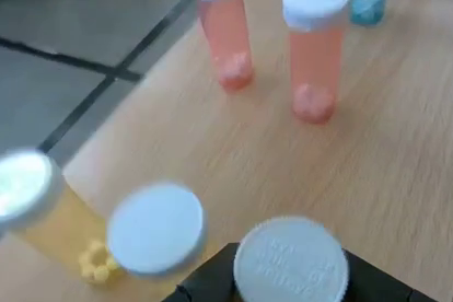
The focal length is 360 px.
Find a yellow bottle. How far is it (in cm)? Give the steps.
Position in the image: (289, 278)
Opposite edges: (242, 298), (344, 253)
Size in pixels = sqrt((344 - 242)^2 + (298 - 253)^2) = 111 px
Actual size: about 2.6 cm
Depth = focal length * actual size / size in pixels = 360 * 2.6 / 111 = 8.4 cm
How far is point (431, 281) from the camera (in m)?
0.132
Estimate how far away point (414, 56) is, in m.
0.197
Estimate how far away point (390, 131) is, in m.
0.171
